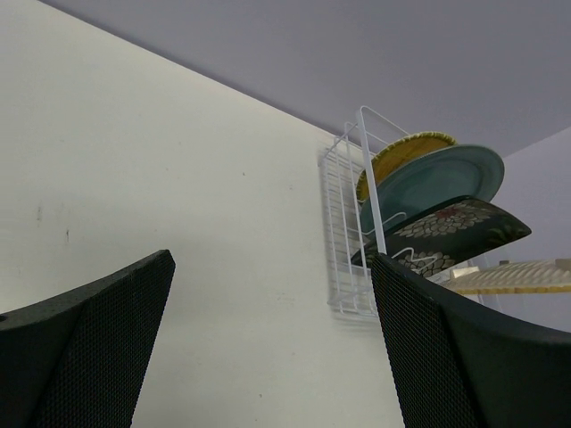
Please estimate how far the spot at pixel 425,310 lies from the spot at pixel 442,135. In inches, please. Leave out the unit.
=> 19
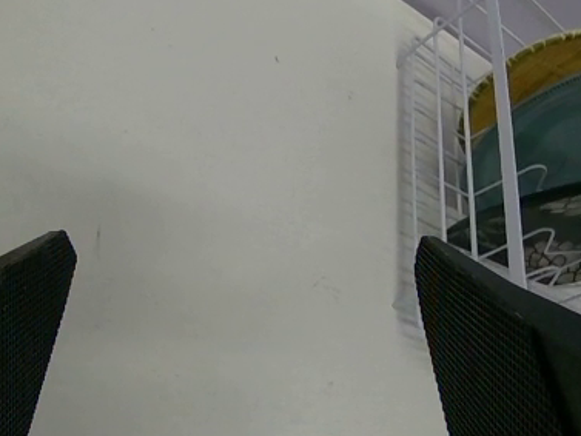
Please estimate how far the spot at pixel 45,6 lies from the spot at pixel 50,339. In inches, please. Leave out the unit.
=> 10
